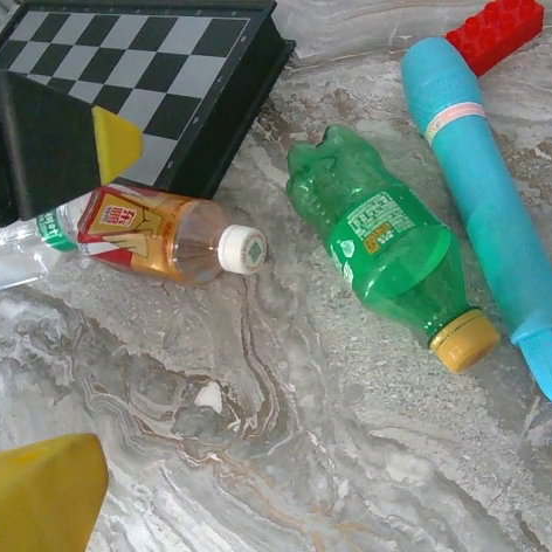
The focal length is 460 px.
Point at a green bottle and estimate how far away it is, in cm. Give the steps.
Location: (390, 248)
Opposite edges: (351, 286), (429, 212)
Size in the image = √((429 − 351)² + (286 − 212)²) = 108 px
True size ≈ 5.5 cm
Distance from the camera = focal length × true size / size in the image = 460 × 5.5 / 108 = 23.4 cm
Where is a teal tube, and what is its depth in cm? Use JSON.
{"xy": [489, 198], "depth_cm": 24.5}
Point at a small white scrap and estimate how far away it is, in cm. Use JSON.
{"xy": [208, 398], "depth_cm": 29.6}
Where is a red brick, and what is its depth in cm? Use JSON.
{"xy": [496, 29], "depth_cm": 30.4}
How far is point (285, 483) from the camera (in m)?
0.258
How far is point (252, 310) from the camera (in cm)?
30.9
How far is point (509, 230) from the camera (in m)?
0.236
